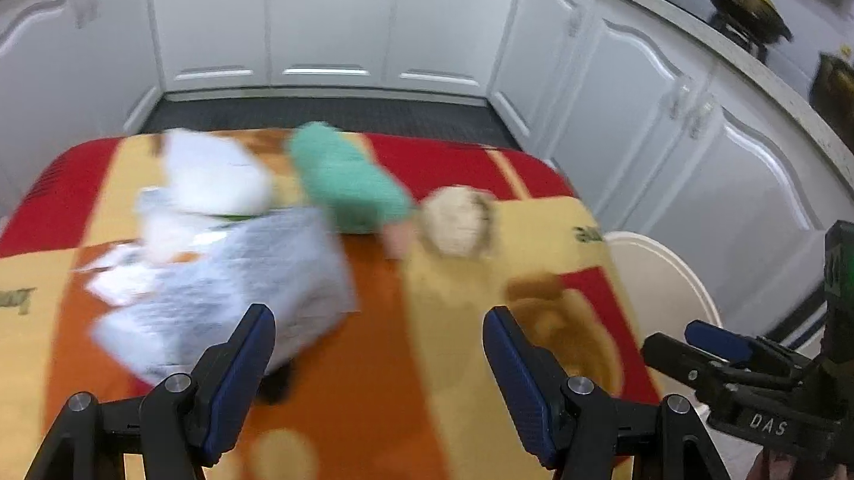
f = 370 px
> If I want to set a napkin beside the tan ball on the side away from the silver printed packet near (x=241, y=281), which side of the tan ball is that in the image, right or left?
right
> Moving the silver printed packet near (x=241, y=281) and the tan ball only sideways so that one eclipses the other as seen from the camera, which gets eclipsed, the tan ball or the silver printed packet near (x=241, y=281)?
the tan ball
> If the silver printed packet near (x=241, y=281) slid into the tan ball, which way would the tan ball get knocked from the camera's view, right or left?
right
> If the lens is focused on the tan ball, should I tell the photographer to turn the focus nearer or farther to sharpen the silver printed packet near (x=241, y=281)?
nearer
